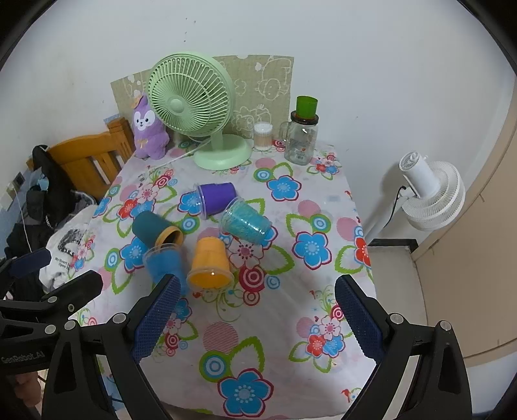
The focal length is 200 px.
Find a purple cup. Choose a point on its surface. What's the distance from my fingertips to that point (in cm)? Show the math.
Where the fingertips would meet: pixel (258, 275), depth ≈ 12.9 cm
Purple cup: pixel (216, 198), depth ≈ 39.1 cm
Ahead = object depth - fingertip depth = 39.1 - 12.9 = 26.2 cm
Right of the fingertips ≈ -8.3 cm
Down from the fingertips ≈ -8.2 cm
Distance = √(ahead² + right² + down²) = √(26.2² + (-8.3)² + (-8.2)²) = 28.7 cm
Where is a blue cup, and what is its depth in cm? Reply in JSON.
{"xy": [162, 263], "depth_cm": 29.2}
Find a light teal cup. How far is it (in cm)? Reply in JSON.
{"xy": [246, 220], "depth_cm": 35.4}
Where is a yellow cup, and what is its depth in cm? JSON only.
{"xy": [210, 262], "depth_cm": 29.2}
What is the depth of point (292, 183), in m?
0.488
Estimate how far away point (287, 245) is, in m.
0.385
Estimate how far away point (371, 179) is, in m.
0.726
